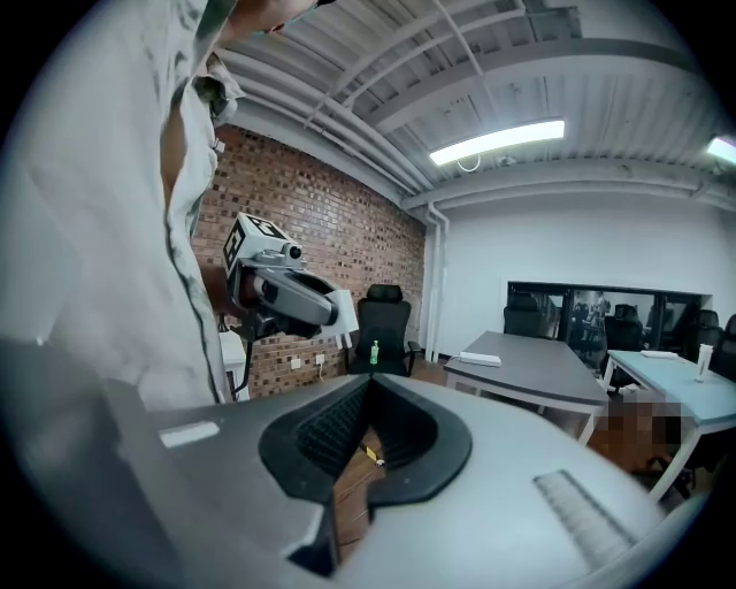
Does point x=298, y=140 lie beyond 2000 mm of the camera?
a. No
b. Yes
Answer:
a. No
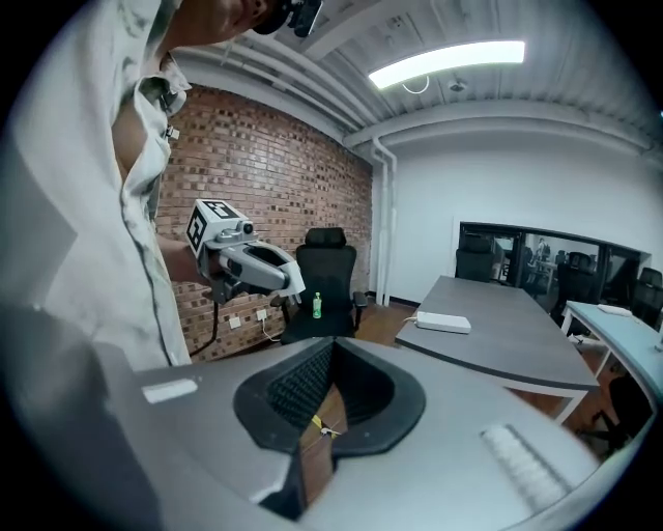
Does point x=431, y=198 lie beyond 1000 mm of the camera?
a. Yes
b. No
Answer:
a. Yes
